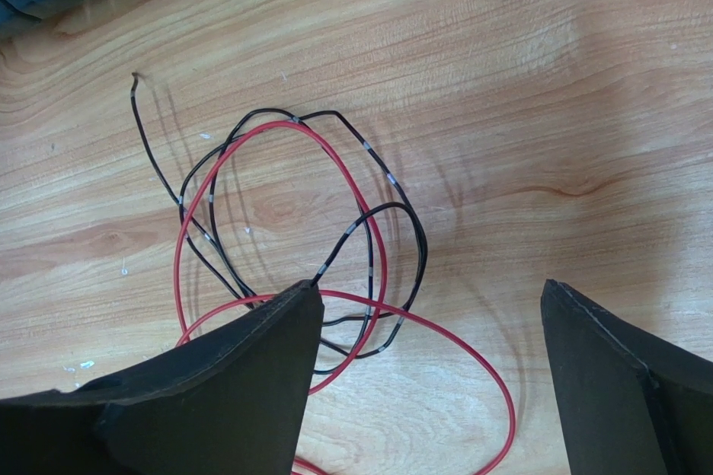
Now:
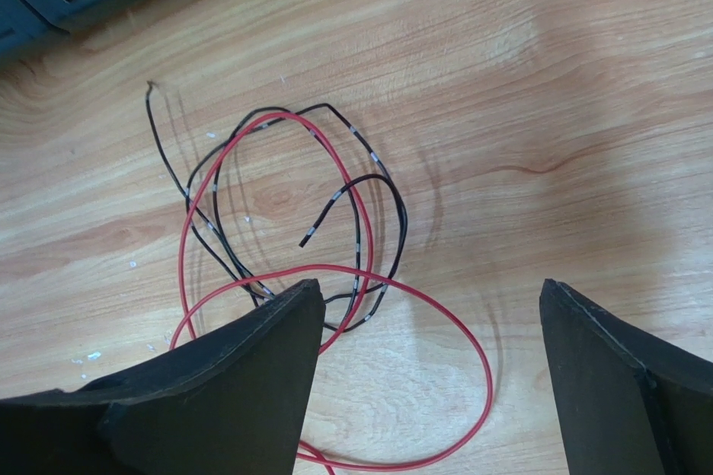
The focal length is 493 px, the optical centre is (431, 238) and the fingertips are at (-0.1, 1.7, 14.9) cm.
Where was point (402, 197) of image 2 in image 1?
[419, 217]
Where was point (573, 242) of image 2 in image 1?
[608, 273]
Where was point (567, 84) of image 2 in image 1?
[610, 98]
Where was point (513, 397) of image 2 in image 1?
[535, 432]
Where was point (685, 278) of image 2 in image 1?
out of view
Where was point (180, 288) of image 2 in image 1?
[176, 300]
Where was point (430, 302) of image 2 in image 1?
[448, 330]
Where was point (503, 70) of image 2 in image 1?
[537, 78]
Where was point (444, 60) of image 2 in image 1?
[469, 63]
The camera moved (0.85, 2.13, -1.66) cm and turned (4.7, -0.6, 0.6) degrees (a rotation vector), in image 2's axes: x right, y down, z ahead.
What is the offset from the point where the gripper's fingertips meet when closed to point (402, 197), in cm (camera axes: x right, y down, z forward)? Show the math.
Same point in image 1: (419, 217)
Lens distortion: small
With the camera's turn undone = (419, 217) rotated by (-4.7, 0.6, -0.6) degrees = (424, 258)
Disparity in y = 258 - 197 = 61 px
Pixels from centre = 258 - 238 = 20 px
Depth = (focal length * move down - pixels from centre * move ahead) / disparity = (493 * 2.13 - 20 * (-1.66)) / 61 = (1050.09 - (-33.2)) / 61 = 1083.29 / 61 = 17.8 cm
Right of the camera = (x - centre x) * depth / focal length = (402 - 431) * 17.8 / 493 = -1.0 cm
Down from the camera = (y - centre y) * depth / focal length = (197 - 238) * 17.8 / 493 = -1.5 cm
From the fingertips = (right, down, depth) - fingertips = (-1.0, -1.5, 17.8) - (-0.1, 1.7, 14.9) = (-0.9, -3.2, 2.9) cm
Would the fingertips close on that exact spot? no
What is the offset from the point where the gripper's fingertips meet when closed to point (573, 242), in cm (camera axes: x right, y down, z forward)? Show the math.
Same point in image 1: (608, 273)
Lens distortion: small
With the camera's turn undone = (608, 273) rotated by (-4.7, 0.6, -0.6) degrees = (616, 312)
Disparity in y = 312 - 242 = 70 px
Pixels from centre = 312 - 238 = 74 px
Depth = (focal length * move down - pixels from centre * move ahead) / disparity = (493 * 2.13 - 74 * (-1.66)) / 70 = (1050.09 - (-122.84)) / 70 = 1172.93 / 70 = 16.8 cm
Right of the camera = (x - centre x) * depth / focal length = (573 - 431) * 16.8 / 493 = 4.8 cm
Down from the camera = (y - centre y) * depth / focal length = (242 - 238) * 16.8 / 493 = 0.1 cm
From the fingertips = (right, down, depth) - fingertips = (4.8, 0.1, 16.8) - (-0.1, 1.7, 14.9) = (4.9, -1.6, 1.9) cm
Would the fingertips close on that exact spot? no
